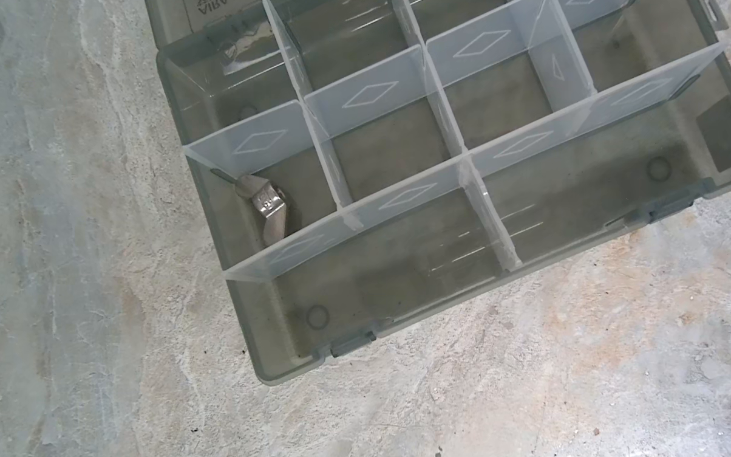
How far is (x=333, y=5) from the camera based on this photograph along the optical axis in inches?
11.28

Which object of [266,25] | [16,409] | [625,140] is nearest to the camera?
[625,140]

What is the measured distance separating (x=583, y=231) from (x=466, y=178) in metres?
0.086

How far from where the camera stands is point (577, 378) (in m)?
0.231

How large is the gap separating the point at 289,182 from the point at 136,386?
0.164 metres

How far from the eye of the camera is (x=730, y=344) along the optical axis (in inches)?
8.44

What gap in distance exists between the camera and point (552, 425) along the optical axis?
229mm

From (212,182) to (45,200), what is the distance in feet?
0.488

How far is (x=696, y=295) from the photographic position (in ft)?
0.734

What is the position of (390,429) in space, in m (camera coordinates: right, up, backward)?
(0.017, -0.121, -0.251)

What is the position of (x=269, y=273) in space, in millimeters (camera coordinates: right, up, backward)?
(-57, -27, -261)

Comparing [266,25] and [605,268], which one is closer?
[605,268]

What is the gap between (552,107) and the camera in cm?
25.9

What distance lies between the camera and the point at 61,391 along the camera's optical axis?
0.303 metres

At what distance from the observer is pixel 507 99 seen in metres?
0.268

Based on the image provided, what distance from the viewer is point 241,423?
0.892 feet

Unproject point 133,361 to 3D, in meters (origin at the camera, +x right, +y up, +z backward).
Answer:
(-0.153, -0.086, -0.295)

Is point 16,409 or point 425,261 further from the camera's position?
point 16,409

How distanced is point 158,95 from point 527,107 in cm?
25.8

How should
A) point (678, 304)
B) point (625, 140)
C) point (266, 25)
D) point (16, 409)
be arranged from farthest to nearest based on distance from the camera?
point (16, 409) → point (266, 25) → point (625, 140) → point (678, 304)

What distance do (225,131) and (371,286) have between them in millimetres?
119

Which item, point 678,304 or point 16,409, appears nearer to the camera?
point 678,304

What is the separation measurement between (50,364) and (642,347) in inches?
15.49
